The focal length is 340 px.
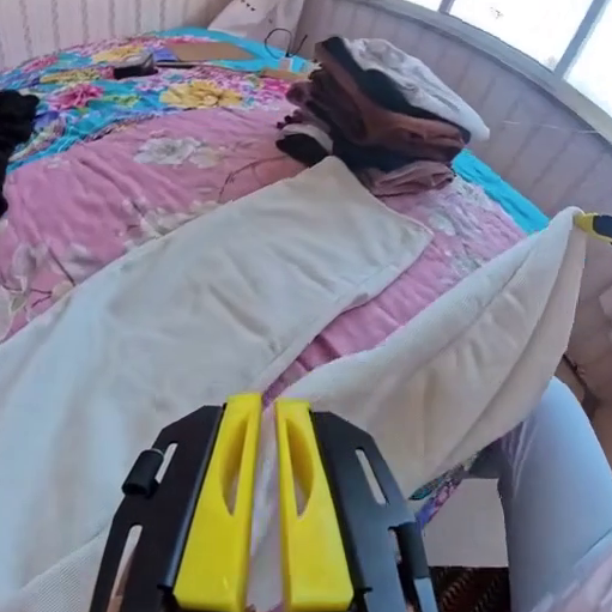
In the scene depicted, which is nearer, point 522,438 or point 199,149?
point 522,438

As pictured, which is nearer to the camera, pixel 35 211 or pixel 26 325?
pixel 26 325

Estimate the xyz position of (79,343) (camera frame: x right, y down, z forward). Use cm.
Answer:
(-23.4, 2.7, 30.2)

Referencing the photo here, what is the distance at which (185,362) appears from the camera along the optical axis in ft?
1.04

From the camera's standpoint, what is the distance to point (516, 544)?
1.094 feet

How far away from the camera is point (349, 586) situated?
0.05 m

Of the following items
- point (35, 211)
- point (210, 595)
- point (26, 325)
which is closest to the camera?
point (210, 595)

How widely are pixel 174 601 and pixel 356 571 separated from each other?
0.128 feet

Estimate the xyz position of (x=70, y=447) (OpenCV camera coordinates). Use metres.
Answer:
(-0.208, 0.113, 0.231)

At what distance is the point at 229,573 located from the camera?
0.05m

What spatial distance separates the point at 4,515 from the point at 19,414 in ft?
0.31

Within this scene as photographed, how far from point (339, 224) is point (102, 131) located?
0.54 metres

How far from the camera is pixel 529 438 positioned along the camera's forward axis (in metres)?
0.43

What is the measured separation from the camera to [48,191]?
0.45 meters

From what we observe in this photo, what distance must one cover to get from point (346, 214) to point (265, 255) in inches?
6.52

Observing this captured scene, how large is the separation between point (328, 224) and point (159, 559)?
488mm

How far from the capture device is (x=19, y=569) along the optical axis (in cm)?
14.2

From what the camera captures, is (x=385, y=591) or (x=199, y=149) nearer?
(x=385, y=591)

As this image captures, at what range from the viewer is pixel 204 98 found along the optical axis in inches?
29.91

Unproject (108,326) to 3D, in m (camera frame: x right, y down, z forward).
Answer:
(-0.213, 0.013, 0.330)

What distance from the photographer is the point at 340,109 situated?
546mm

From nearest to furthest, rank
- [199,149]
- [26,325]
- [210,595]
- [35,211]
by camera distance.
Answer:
[210,595] < [26,325] < [35,211] < [199,149]
